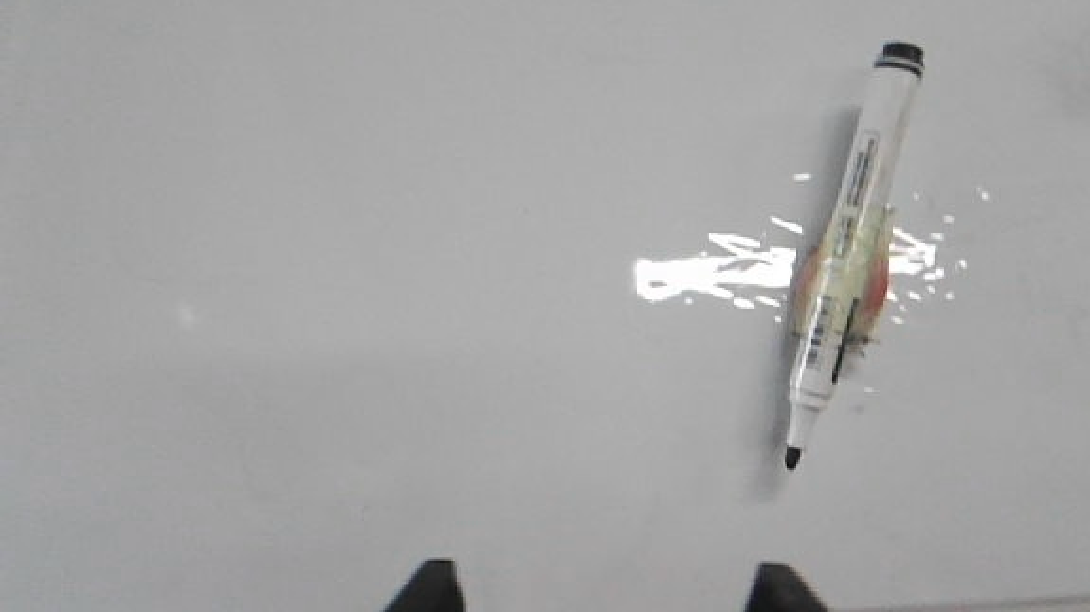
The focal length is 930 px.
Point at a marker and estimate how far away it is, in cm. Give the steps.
Location: (840, 287)
Edge pixels: (788, 426), (923, 63)
Size in the image = √((923 − 788)² + (426 − 63)²) = 387 px
True size ≈ 12.0 cm
Depth = focal length × true size ÷ size in the image = 930 × 12.0 ÷ 387 = 28.8 cm
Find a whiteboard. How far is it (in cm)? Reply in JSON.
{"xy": [393, 262], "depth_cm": 31.7}
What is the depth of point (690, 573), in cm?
32.3
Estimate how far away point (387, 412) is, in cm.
31.8
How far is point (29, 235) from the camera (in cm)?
31.3
